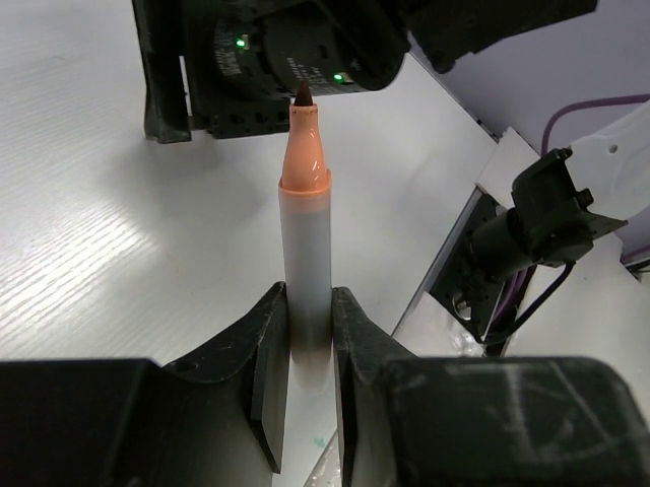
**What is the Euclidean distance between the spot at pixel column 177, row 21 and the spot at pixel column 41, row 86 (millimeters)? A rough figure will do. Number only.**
138

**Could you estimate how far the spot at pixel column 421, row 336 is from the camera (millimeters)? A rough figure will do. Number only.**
366

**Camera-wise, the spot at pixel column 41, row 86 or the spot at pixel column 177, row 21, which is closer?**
spot at pixel column 177, row 21

